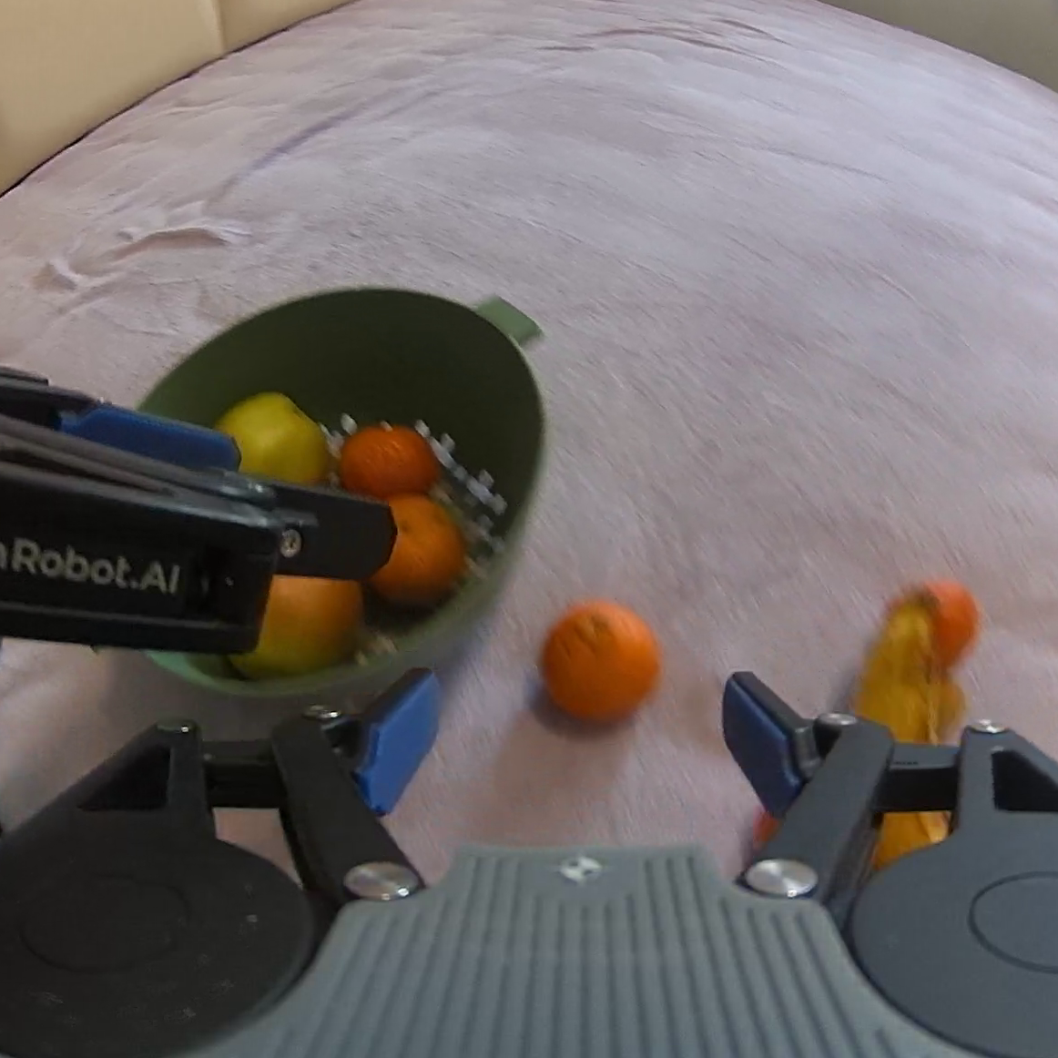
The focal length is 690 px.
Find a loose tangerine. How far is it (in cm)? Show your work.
Location: (600, 659)
Opposite edges: (558, 711), (638, 617)
Size in pixels = sqrt((638 - 558)**2 + (711 - 617)**2) = 123 px
Physical size ~ 4.8 cm
Depth = focal length * physical size / size in pixels = 690 * 4.8 / 123 = 26.9 cm
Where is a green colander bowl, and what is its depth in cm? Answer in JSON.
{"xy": [521, 418], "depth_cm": 27.6}
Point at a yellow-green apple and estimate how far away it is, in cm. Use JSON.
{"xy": [274, 437], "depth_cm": 27.9}
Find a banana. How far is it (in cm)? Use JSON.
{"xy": [910, 674], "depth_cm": 23.5}
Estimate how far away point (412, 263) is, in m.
0.437
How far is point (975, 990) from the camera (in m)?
0.037
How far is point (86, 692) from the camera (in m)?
0.259
